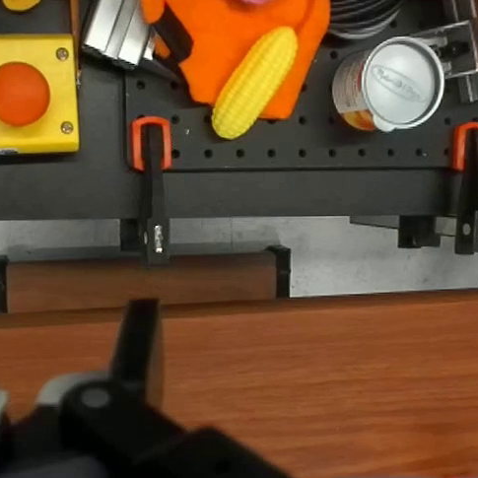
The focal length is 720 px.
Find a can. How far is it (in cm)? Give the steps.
Location: (389, 82)
Edges: (331, 93), (445, 76)
Span in the image = √((445 − 331)² + (93 − 76)²) = 115 px
Physical span ≈ 8.5 cm
Distance = focal length × physical span ÷ span in the image = 720 × 8.5 ÷ 115 = 53.2 cm
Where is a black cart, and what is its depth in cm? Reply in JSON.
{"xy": [292, 196], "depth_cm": 58.9}
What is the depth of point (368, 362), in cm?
62.1
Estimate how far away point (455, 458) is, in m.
0.65
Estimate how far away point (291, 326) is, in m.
0.60
